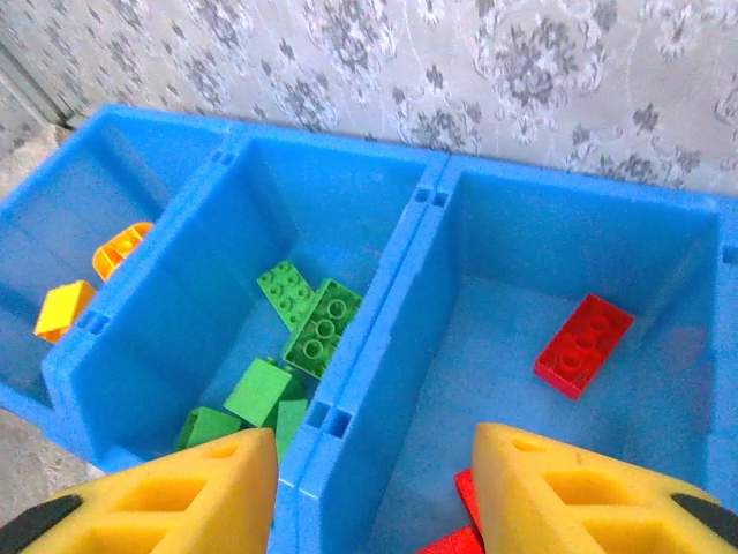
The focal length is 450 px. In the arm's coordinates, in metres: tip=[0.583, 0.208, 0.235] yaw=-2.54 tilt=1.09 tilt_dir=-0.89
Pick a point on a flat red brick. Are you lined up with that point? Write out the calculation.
Flat red brick: pixel (582, 344)
Going straight down, the gripper lands at: (414, 521)
Offset right in the image ≈ 0.107 m
Offset up in the image ≈ 0.108 m
Image right, in the arm's axes = (cos(yaw), sin(yaw)) = (cos(-2.54), sin(-2.54)) = (-0.824, -0.566)
Image up, in the arm's axes = (-sin(yaw), cos(yaw)) = (0.566, -0.824)
Move = offset right × image right + offset up × image up = 0.107 × (-0.824, -0.566) + 0.108 × (0.566, -0.824) = (-0.027, -0.150) m
New position = tip + move = (0.583, 0.208) + (-0.027, -0.150) = (0.556, 0.058) m
Length of the move = √((-0.027)² + (-0.150)²) = 0.152 m
Lined up (within 0.02 m)? 0.152 ≥ 0.02, so no
